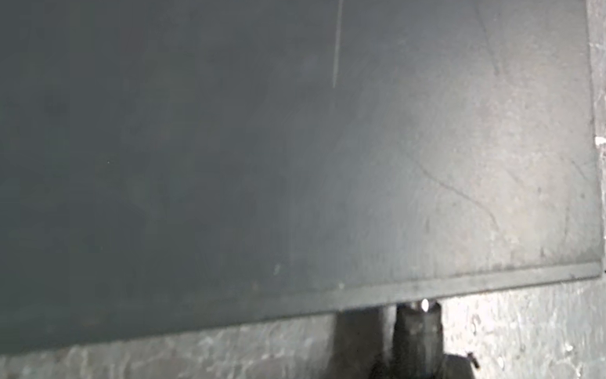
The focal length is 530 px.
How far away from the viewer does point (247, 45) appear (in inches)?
3.21

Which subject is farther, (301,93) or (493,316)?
(493,316)

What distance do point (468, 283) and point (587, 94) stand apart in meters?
0.042

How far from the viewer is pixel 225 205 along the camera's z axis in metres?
0.079

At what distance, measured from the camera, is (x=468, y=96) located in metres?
0.088

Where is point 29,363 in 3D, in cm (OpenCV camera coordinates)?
(-3.9, 2.3, 9.5)

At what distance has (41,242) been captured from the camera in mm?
75

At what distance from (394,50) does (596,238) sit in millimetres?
48

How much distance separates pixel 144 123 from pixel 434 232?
0.045 m

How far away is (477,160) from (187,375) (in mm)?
58

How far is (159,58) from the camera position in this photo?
0.261 feet

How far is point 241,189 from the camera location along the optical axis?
80 mm

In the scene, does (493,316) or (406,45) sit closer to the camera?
(406,45)

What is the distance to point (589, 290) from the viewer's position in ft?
0.370

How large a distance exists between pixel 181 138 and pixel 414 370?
0.052 metres

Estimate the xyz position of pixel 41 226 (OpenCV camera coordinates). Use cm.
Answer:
(-3.1, 0.3, 7.6)

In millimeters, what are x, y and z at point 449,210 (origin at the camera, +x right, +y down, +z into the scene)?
(24, 3, 85)

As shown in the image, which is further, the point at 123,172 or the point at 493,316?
the point at 493,316

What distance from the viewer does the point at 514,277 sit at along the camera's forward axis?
0.281 ft

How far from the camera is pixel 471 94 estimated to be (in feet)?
0.288

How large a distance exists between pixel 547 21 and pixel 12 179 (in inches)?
3.46
